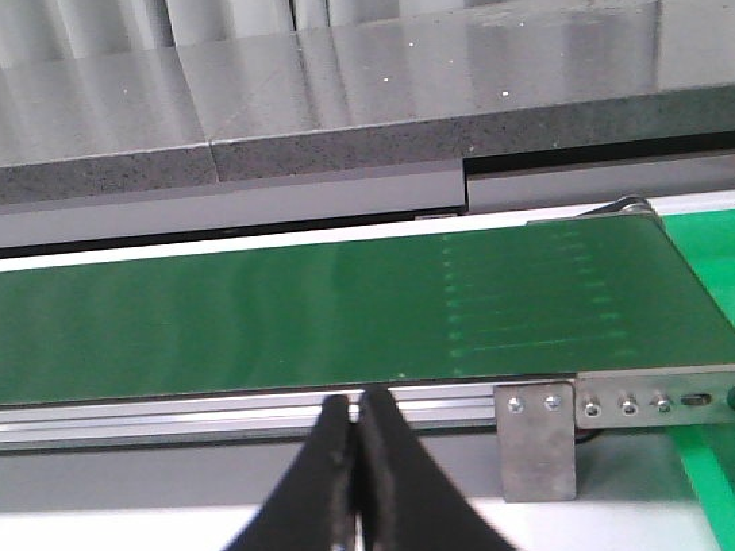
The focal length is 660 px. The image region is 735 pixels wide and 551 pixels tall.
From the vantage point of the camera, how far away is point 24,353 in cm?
36.8

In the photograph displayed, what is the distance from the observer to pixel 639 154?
0.587 meters

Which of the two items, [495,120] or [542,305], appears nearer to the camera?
[542,305]

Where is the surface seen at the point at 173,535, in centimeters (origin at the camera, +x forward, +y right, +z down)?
(33.7, -9.7, 13.0)

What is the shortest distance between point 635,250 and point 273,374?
21.3 centimetres

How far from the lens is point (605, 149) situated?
1.914ft

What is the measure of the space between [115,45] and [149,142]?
72.9cm

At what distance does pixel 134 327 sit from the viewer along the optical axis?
0.376m

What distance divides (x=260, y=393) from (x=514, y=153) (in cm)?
36.3

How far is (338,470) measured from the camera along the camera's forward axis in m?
0.086

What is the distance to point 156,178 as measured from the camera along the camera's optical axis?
0.610 metres

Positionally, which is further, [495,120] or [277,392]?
[495,120]

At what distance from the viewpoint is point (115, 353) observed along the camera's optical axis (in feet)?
1.165

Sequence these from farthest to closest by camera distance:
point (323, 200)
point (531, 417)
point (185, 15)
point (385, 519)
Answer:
point (185, 15), point (323, 200), point (531, 417), point (385, 519)

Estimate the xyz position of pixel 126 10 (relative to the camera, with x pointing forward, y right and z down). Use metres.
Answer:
(1.196, -0.438, -0.482)

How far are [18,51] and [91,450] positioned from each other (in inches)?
43.71

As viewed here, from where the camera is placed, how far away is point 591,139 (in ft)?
1.846

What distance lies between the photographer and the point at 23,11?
1217 mm

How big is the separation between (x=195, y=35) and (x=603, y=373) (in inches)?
43.68

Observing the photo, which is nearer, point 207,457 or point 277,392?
point 277,392

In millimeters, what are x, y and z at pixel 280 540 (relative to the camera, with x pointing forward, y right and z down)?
(71, -9, 28)

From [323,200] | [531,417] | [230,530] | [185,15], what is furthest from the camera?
[185,15]

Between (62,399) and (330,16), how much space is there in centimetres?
97.6
